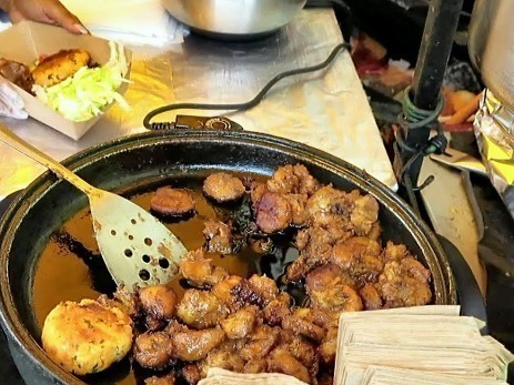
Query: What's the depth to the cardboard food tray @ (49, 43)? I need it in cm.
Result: ~158.3 centimeters
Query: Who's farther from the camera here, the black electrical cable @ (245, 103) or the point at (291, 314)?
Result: the black electrical cable @ (245, 103)
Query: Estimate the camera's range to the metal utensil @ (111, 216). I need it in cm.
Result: ~119.1 centimeters
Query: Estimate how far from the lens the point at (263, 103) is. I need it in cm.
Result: ~156.7 centimeters
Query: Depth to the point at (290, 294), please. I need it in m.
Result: ~1.160 meters
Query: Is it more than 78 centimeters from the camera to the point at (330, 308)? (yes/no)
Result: yes
